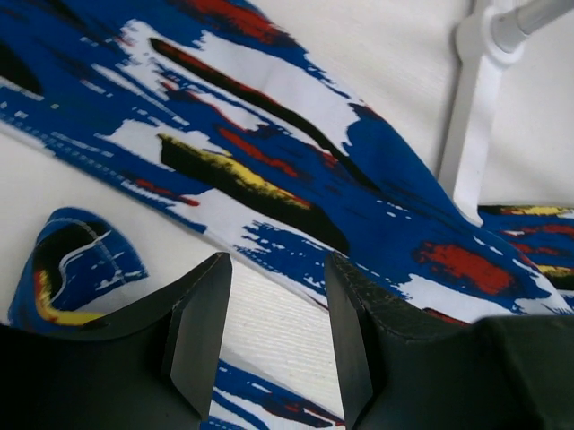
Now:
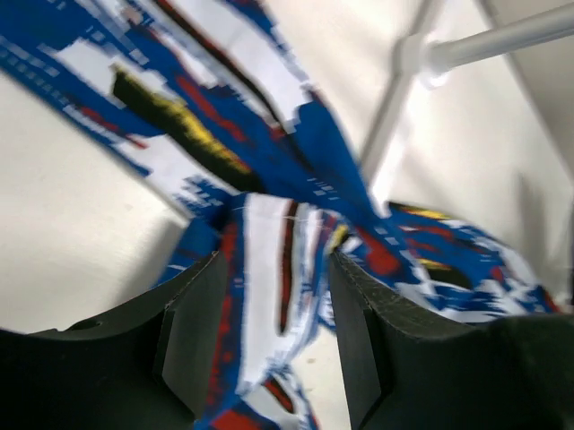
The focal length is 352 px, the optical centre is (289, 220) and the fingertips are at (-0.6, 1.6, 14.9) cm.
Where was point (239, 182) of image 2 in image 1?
[300, 220]
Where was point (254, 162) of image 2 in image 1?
[312, 196]
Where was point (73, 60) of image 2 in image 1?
[123, 140]
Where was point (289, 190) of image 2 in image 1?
[357, 217]
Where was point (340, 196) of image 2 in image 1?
[418, 212]
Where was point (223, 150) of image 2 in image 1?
[277, 191]
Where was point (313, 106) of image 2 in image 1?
[364, 122]
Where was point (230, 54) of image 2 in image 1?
[268, 92]
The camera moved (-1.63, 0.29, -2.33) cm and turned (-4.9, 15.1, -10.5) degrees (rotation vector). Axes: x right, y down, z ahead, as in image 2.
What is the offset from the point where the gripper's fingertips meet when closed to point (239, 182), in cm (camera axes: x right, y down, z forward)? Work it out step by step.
Match in image 1: (300, 220)
Lens distortion: small
With the camera's turn undone = (300, 220) rotated by (4.9, -15.1, 10.5) degrees = (209, 183)
Parallax in x = 209 − 239 = -30 px
Pixels from centre = 209 − 289 = -80 px
Depth = (focal length × move right − pixels from centre × move ahead) ÷ parallax = (352 × (-1.63) − (-80) × (-2.33)) ÷ (-30) = (-573.76 − 186.4) ÷ (-30) = -760.16 ÷ (-30) = 25.3 cm
Right of the camera = (x − centre x) × depth ÷ focal length = (239 − 289) × 25.3 ÷ 352 = -3.6 cm
Down from the camera = (y − centre y) × depth ÷ focal length = (182 − 220) × 25.3 ÷ 352 = -2.7 cm
From the fingertips = (right, down, depth) − fingertips = (-3.6, -2.7, 25.3) − (-0.6, 1.6, 14.9) = (-3.0, -4.3, 10.4) cm
Between the fingers? no
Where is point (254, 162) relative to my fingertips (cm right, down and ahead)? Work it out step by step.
Match in image 1: (312, 196)
Lens distortion: small
With the camera's turn undone = (312, 196) rotated by (4.9, -15.1, 10.5) degrees = (226, 161)
Parallax in x = 226 − 254 = -28 px
Pixels from centre = 226 − 289 = -63 px
Depth = (focal length × move right − pixels from centre × move ahead) ÷ parallax = (352 × (-1.63) − (-63) × (-2.33)) ÷ (-28) = (-573.76 − 146.79) ÷ (-28) = -720.55 ÷ (-28) = 25.7 cm
Right of the camera = (x − centre x) × depth ÷ focal length = (254 − 289) × 25.7 ÷ 352 = -2.6 cm
Down from the camera = (y − centre y) × depth ÷ focal length = (162 − 220) × 25.7 ÷ 352 = -4.2 cm
From the fingertips = (right, down, depth) − fingertips = (-2.6, -4.2, 25.7) − (-0.6, 1.6, 14.9) = (-2.0, -5.8, 10.8) cm
Between the fingers? no
